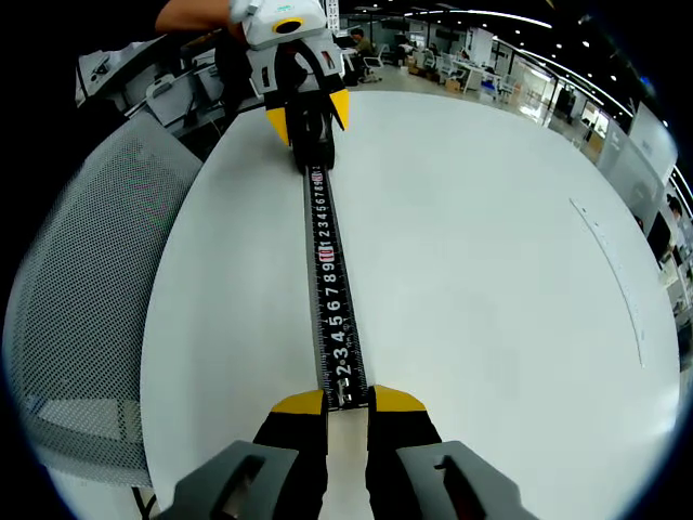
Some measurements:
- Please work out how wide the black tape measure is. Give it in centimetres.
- roughly 2.3 cm
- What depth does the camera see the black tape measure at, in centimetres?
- Somewhere near 11.5 cm.
